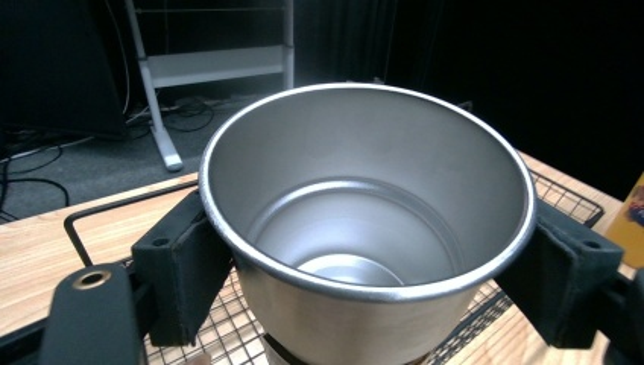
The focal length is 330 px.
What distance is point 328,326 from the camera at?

5.8 centimeters

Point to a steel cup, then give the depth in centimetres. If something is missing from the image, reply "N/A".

365,221, 12.5 centimeters

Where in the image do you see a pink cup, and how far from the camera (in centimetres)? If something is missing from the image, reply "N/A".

N/A

